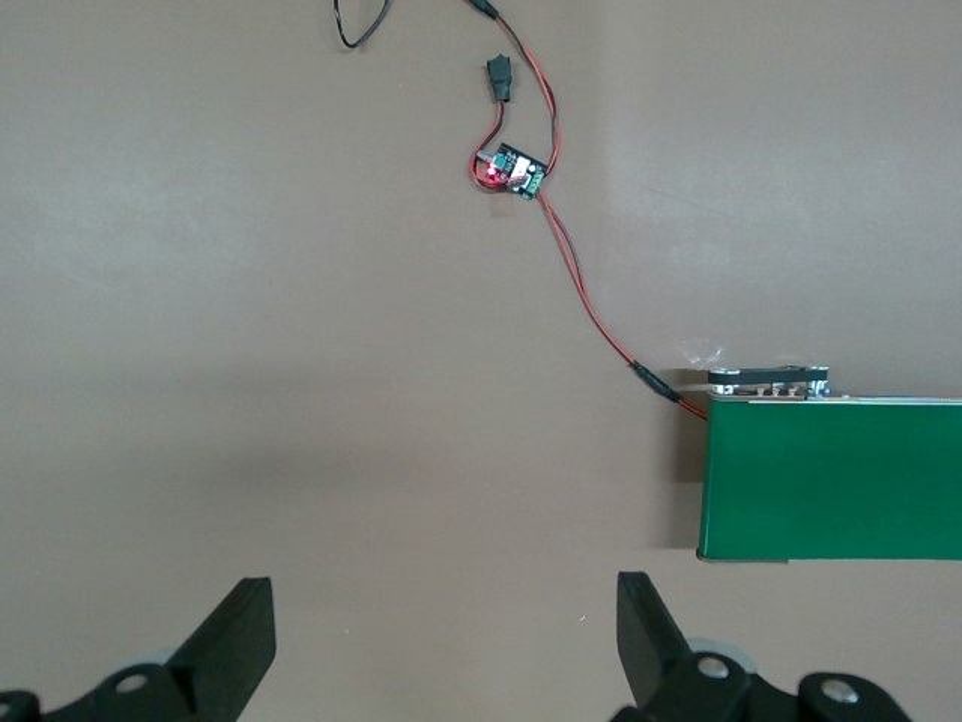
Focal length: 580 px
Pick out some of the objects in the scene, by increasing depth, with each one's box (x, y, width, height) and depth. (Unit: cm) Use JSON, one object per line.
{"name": "green box", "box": [699, 396, 263, 165], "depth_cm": 52.3}
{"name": "black connector", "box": [487, 54, 26, 48], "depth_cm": 52.6}
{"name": "small circuit board", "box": [487, 143, 59, 57], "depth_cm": 54.0}
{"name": "black connector", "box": [630, 361, 52, 42], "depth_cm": 57.6}

